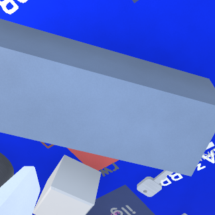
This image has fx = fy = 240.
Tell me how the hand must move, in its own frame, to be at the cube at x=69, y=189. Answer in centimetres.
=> That's 5.6 cm to the left, 6.0 cm down and 4.6 cm forward.
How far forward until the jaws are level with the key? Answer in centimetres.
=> 7.5 cm.
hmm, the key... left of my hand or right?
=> It's right for the key.
